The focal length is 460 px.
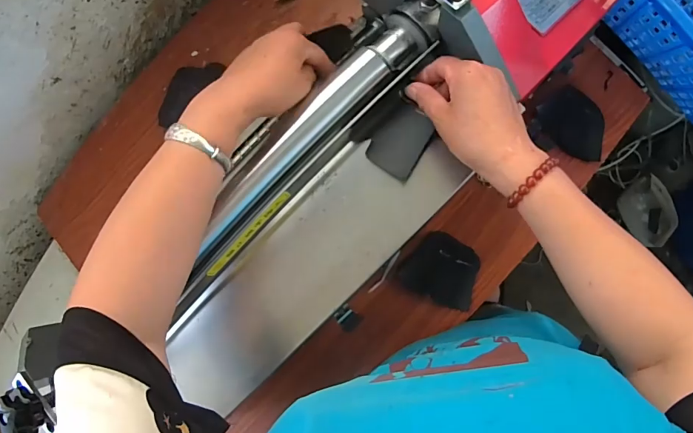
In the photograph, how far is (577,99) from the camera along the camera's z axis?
0.568 metres

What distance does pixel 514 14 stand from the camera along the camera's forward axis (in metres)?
0.369

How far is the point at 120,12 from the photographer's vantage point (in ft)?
1.843

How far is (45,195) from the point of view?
0.681 metres

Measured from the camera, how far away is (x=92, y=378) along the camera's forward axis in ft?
0.744

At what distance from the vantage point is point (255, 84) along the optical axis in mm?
333

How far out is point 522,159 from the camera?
0.313 m

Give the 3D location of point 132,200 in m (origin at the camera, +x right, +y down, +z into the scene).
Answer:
(-0.153, -0.012, 0.300)

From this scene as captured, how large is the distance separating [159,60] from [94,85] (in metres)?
0.114

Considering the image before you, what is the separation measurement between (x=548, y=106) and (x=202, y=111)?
1.531 ft

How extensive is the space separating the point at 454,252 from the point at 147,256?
1.288 feet

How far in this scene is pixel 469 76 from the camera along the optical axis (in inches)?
12.77

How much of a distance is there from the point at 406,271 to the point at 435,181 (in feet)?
0.622

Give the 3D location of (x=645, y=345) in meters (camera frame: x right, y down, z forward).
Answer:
(0.213, 0.090, 0.264)

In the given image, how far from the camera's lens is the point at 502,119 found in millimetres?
321

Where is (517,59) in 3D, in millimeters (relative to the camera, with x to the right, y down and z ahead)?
(158, -149, 387)
